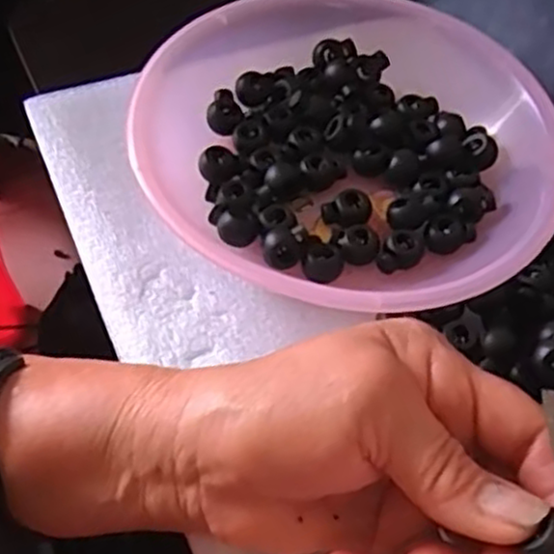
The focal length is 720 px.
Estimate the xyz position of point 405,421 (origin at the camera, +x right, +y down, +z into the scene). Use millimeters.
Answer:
(37, 42, 204)

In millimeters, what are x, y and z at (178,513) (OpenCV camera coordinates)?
(-33, 78, 232)

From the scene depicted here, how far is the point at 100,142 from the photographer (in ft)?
1.177

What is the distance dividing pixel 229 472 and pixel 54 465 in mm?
66

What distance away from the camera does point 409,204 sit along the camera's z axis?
329mm

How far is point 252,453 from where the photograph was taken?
209mm

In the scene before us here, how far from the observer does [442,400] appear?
0.220 meters

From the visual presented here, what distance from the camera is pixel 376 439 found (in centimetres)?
20.3

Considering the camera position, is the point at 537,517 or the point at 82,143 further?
the point at 82,143

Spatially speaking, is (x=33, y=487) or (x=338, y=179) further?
(x=338, y=179)

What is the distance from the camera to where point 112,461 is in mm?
235

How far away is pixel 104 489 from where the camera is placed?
0.781 ft

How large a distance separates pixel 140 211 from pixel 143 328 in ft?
0.203

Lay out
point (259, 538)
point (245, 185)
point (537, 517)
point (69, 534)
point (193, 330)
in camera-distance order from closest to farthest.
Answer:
point (537, 517), point (259, 538), point (69, 534), point (193, 330), point (245, 185)

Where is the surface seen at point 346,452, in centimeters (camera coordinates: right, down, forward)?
(2.0, 5.0, 20.2)

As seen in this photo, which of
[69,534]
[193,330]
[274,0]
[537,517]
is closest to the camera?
[537,517]

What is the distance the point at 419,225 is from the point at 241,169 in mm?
87

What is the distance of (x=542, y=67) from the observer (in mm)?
368

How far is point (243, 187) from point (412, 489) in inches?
6.90

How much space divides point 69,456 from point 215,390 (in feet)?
0.190

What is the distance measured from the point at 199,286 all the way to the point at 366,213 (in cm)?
8.3

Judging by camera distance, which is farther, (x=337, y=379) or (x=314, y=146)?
(x=314, y=146)

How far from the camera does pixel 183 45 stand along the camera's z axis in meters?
0.359
